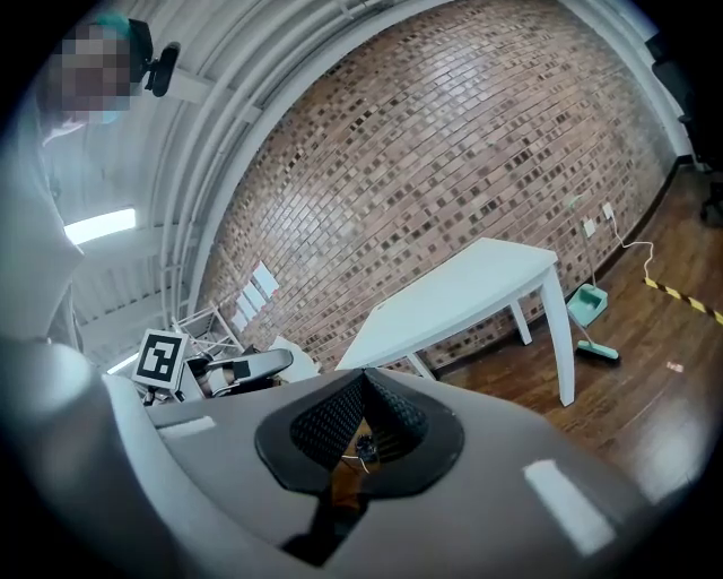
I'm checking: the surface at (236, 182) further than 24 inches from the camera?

yep

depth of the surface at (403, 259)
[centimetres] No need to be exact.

100

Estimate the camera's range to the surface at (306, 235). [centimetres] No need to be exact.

117

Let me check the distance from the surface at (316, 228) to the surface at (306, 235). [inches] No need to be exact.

4

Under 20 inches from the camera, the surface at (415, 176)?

nope

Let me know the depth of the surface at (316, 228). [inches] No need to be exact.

44

